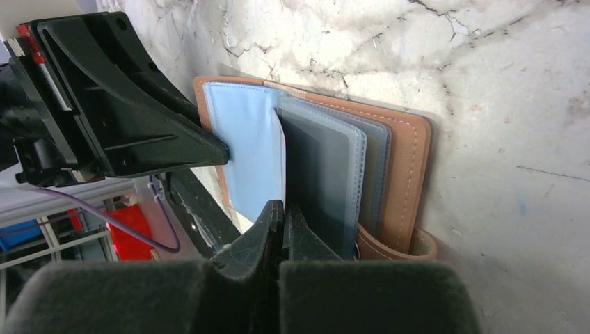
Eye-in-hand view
Could you tell me how far apart the point at 245,97 and the point at 88,252 really are (cm)?
276.6 cm

Could you tell me how far apart the point at 538,195 and the point at 52,124 really are (cm)?
24.2 cm

Could you tell me how far apart the point at 42,209 and the point at 405,51 really are (cm)?
78.2 cm

is the point at 405,51 more distant from the lens than the point at 229,72
Nope

